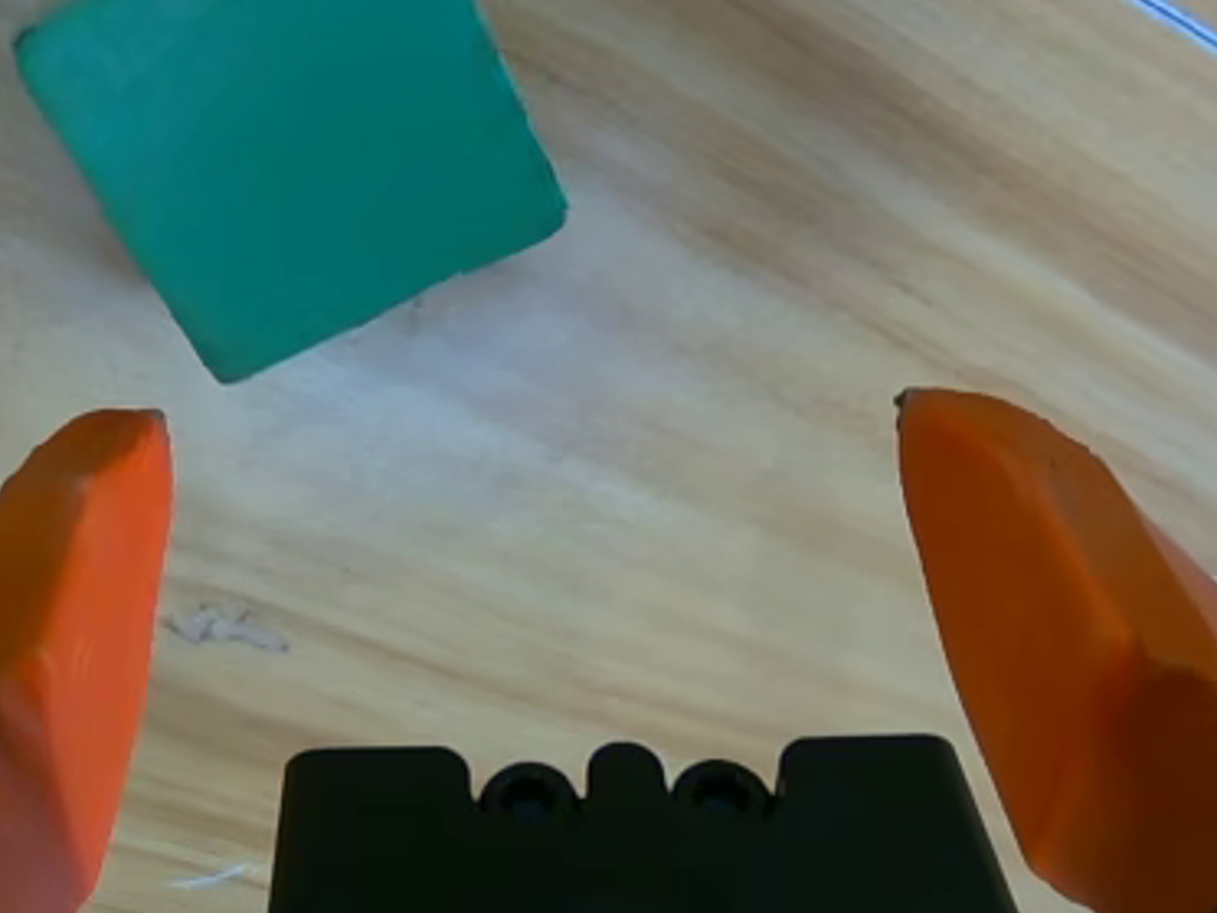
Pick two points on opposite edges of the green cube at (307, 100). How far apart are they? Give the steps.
Actual span ~ 4.0 cm
Opposite edges: (102, 203), (483, 13)
Apparent span = sqrt((483 - 102)**2 + (203 - 13)**2) = 426 px
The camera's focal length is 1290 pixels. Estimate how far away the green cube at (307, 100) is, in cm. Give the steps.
Depth = focal length * actual span / apparent span = 1290 * 4.0 / 426 = 12.1 cm
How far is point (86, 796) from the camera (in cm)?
10.6
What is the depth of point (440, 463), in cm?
18.7
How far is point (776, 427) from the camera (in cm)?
19.0
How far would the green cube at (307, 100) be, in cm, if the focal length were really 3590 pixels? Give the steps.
Depth = focal length * actual span / apparent span = 3590 * 4.0 / 426 = 33.7 cm
